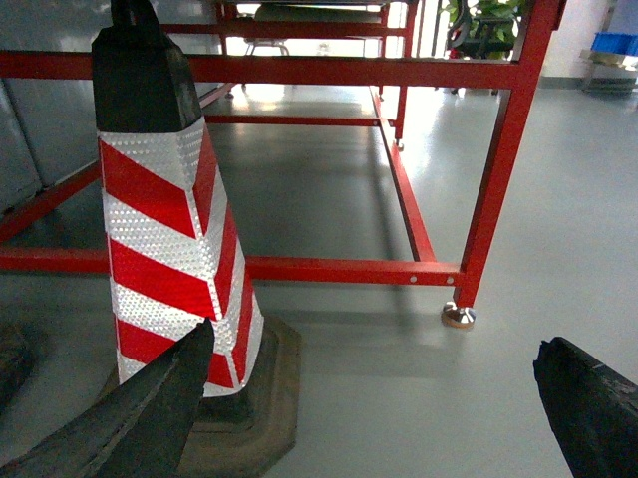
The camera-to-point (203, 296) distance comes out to 55.7 cm.
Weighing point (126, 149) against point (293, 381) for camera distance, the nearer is point (126, 149).
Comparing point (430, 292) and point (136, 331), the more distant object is point (430, 292).
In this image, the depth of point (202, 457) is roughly 62.5 cm.
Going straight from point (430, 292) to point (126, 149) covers 79.3 cm.
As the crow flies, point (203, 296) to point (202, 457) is 27.3 cm.
